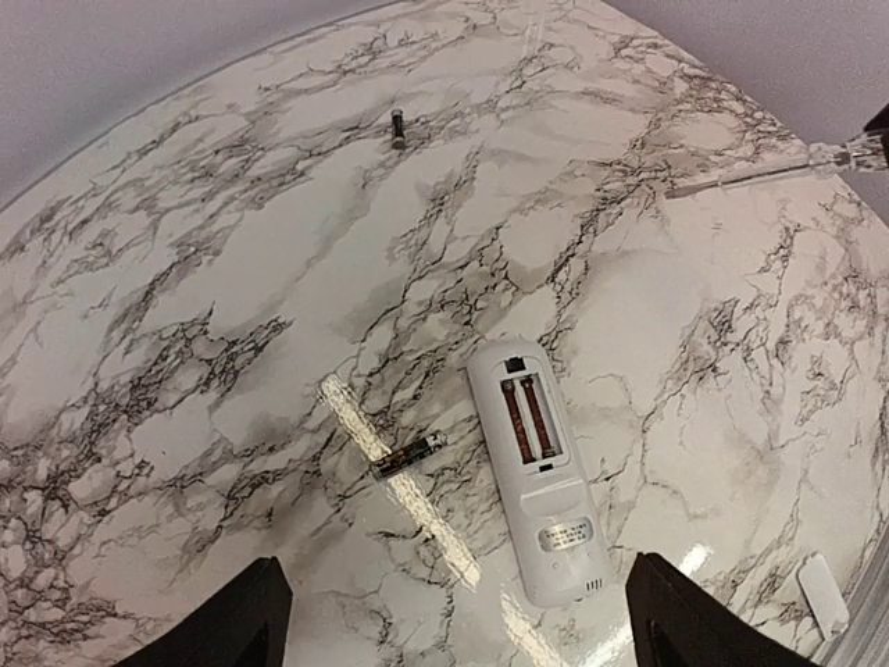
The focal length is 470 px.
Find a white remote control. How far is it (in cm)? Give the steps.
Position in the image: (538, 468)
Opposite edges: (498, 482), (579, 458)
Apparent size = sqrt((579 - 498)^2 + (482 - 458)^2) = 84 px
Actual size ≈ 4.3 cm
Depth = focal length * actual size / apparent size = 470 * 4.3 / 84 = 24.1 cm
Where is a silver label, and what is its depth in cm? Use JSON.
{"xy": [563, 535], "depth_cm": 20.7}
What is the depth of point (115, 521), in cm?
21.2
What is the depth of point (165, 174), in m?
0.324
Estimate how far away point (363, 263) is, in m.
0.292
